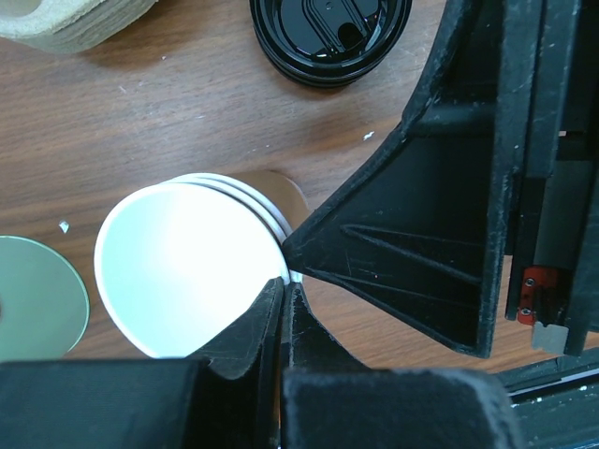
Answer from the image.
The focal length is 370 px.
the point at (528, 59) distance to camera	6.1cm.
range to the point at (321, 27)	21.8cm.
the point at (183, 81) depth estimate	24.9cm.
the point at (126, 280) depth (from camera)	15.7cm.
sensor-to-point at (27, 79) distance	24.2cm.
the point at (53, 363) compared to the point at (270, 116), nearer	The point at (53, 363).
